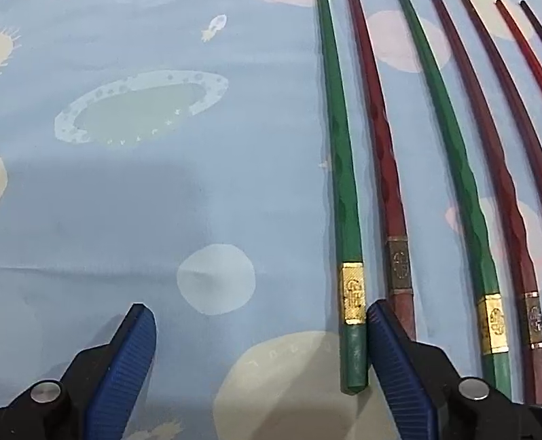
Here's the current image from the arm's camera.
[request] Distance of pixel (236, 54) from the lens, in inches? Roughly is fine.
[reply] about 7 in
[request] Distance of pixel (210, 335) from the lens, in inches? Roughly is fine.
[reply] about 5 in
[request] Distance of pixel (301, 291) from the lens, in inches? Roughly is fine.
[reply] about 5 in
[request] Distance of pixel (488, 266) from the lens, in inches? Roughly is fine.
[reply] about 5 in
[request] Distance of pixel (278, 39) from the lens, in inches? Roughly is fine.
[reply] about 7 in
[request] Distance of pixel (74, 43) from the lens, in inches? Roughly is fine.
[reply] about 7 in
